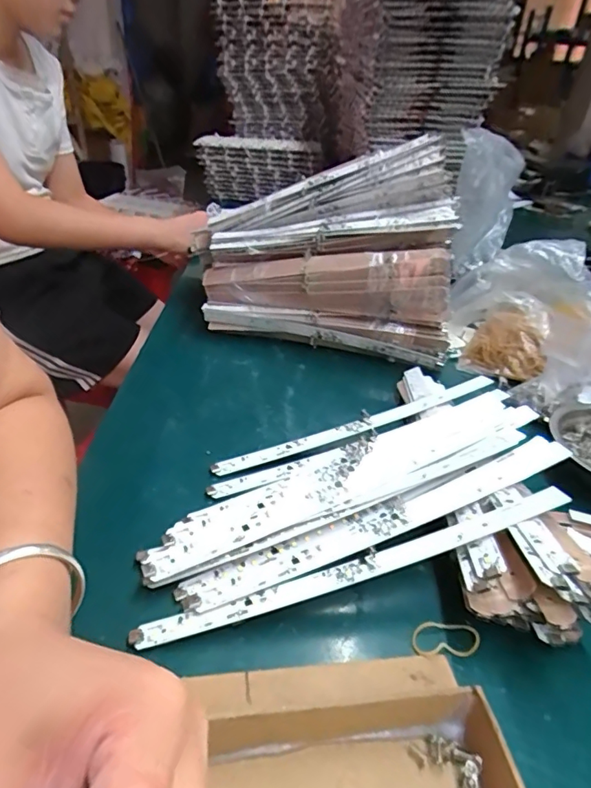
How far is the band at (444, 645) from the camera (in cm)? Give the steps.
Edges: (411, 638), (480, 640)
True size ≈ 4.3 cm
Size in pixels = √((480 - 411)² + (640 - 638)²) = 69 px
Focal length ≈ 500 px
Depth = focal length · true size / size in pixels = 500 · 4.3 / 69 = 31.2 cm
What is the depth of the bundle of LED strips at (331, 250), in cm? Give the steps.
Edges: (196, 250), (450, 250)
True size ≈ 30.0 cm
Size in pixels = 450 - 196 = 254 px
Depth = focal length · true size / size in pixels = 500 · 30.0 / 254 = 59.1 cm
